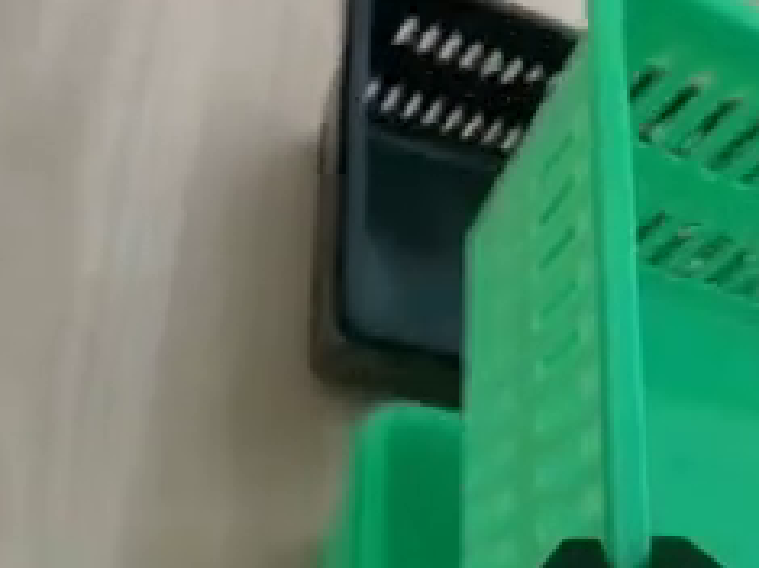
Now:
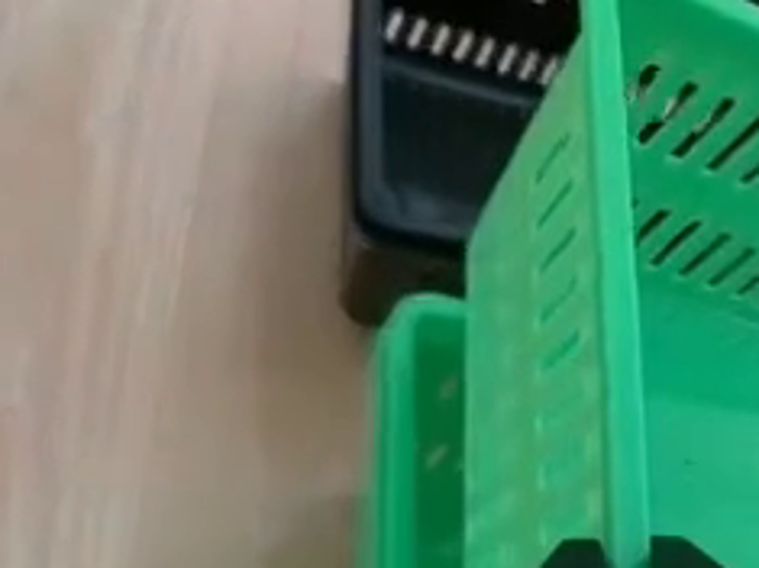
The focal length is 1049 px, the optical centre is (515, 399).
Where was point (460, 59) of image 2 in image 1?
[429, 124]
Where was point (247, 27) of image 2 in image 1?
[230, 78]
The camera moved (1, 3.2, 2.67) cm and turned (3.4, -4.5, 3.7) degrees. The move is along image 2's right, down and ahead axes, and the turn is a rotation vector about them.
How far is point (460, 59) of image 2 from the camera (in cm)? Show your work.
In image 1: (429, 124)
Lens distortion: small
Corrected for the turn = (429, 124) rotated by (-3.4, 4.5, -3.7) degrees = (497, 194)
Parallax in y = 194 - 59 = 135 px
Pixels from centre = 194 - 399 = -205 px
Depth = (focal length · move down - pixels from centre · move ahead) / parallax = (1049 · 3.2 - (-205) · 2.67) / 135 = (3356.8 - (-547.35)) / 135 = 3904.15 / 135 = 28.9 cm
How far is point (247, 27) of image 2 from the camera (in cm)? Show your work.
In image 1: (230, 78)
Lens distortion: small
Corrected for the turn = (230, 78) rotated by (-3.4, 4.5, -3.7) degrees = (303, 166)
Parallax in y = 166 - 27 = 139 px
Pixels from centre = 166 - 399 = -233 px
Depth = (focal length · move down - pixels from centre · move ahead) / parallax = (1049 · 3.2 - (-233) · 2.67) / 139 = (3356.8 - (-622.11)) / 139 = 3978.91 / 139 = 28.6 cm
